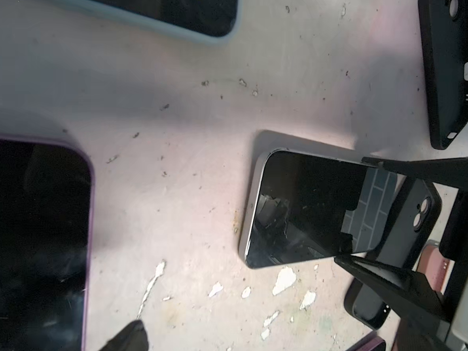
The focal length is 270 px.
One statement says the phone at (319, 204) is right of the image centre; another says it is left. Which should be rejected, the second or the first?
the second

If this photo were printed as a transparency, would the phone appear on the right or left when viewed face-up?
right

If the black case at (445, 31) were pushed sideways toward the image's nearest edge, would it go right or left?
right

